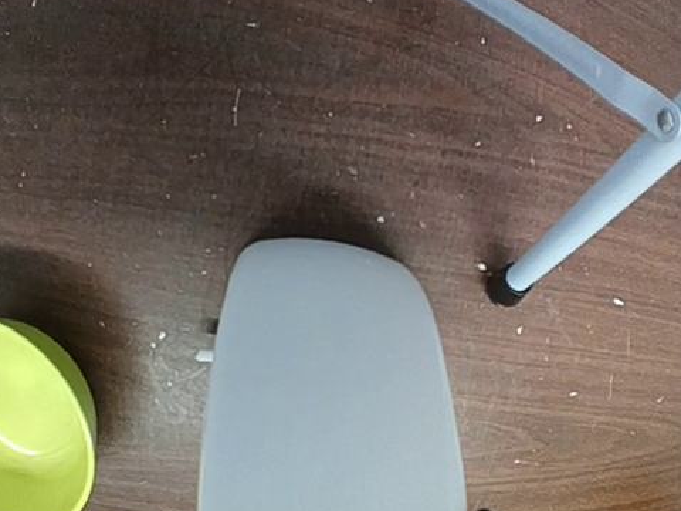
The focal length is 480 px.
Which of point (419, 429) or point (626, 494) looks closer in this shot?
point (419, 429)

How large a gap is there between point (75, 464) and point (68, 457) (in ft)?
0.038

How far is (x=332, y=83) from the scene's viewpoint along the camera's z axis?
22.7 centimetres

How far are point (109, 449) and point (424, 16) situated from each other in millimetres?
288

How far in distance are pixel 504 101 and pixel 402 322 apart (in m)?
0.151

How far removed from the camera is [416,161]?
0.238 metres

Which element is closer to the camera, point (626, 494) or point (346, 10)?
point (346, 10)

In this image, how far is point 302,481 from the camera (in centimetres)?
9.9

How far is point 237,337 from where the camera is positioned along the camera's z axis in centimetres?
14.1

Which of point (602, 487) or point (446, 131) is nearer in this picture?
point (446, 131)

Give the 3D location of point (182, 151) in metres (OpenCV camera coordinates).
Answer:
(-0.075, -0.051, 0.218)

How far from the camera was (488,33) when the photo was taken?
23.8 centimetres

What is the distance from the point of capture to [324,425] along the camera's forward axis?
11.4 cm

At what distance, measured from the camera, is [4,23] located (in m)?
0.193

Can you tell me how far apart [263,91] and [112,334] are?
5.58 inches

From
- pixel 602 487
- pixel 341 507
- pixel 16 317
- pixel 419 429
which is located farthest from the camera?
pixel 602 487

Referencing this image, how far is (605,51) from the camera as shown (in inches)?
9.89

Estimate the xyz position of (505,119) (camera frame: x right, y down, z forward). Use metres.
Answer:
(0.090, -0.074, 0.244)

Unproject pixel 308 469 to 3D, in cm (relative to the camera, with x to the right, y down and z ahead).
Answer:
(-0.7, 4.9, 10.2)

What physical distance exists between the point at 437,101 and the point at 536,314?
13.1 centimetres

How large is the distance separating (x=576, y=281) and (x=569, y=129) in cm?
8.9

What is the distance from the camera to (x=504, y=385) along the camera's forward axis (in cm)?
25.9

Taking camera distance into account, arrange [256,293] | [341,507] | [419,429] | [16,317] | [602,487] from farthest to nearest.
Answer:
[602,487] > [16,317] > [256,293] > [419,429] > [341,507]
